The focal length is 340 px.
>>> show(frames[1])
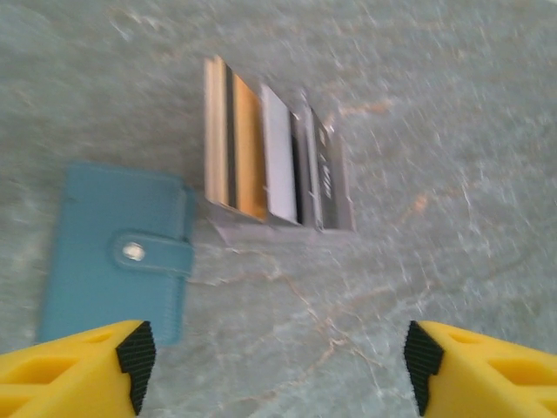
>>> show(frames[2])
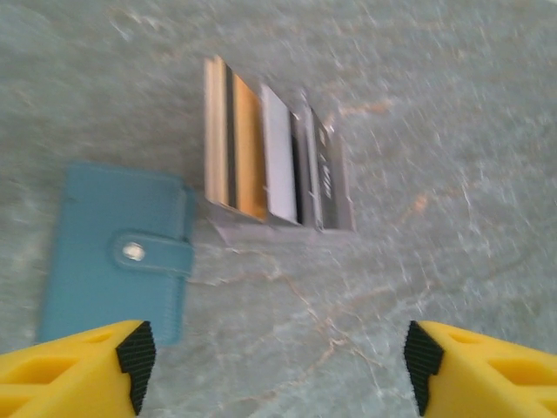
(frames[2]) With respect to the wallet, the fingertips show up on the right side of the frame.
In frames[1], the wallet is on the left.
